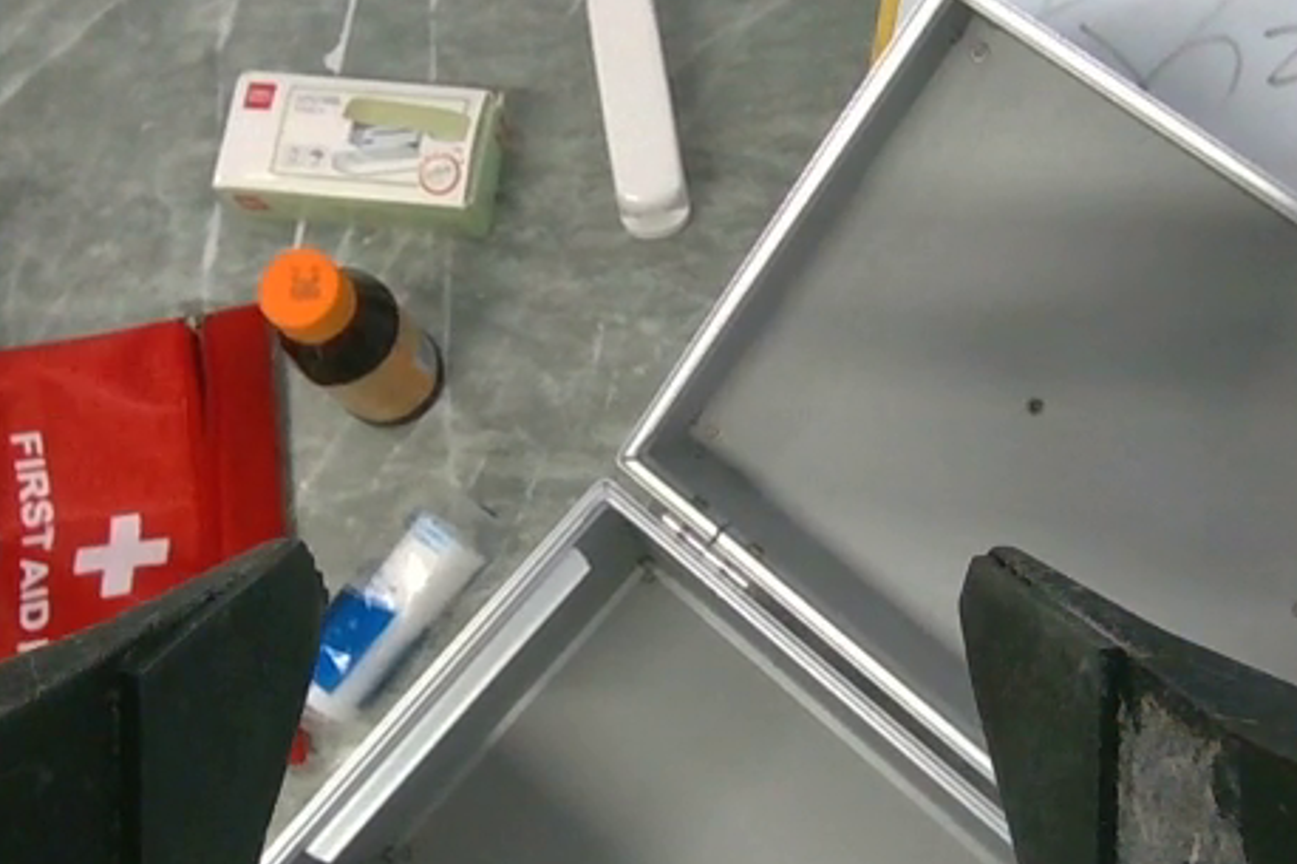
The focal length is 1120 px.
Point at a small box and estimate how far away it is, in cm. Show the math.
Location: (366, 151)
Endpoints: (222, 140), (496, 164)
Apparent span = sqrt((496 - 222)^2 + (164 - 140)^2) = 275 px
True span ≈ 11.5 cm
Depth = focal length * true span / apparent span = 1120 * 11.5 / 275 = 46.8 cm
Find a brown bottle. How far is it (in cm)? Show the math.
Location: (335, 315)
Endpoints: (307, 378), (393, 292)
Apparent span = sqrt((393 - 307)^2 + (378 - 292)^2) = 122 px
True span ≈ 4.4 cm
Depth = focal length * true span / apparent span = 1120 * 4.4 / 122 = 40.4 cm
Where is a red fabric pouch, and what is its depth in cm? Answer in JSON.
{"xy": [114, 457], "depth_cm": 46.1}
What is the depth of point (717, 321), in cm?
30.1
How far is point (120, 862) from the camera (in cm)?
9.4
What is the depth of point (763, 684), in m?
0.417
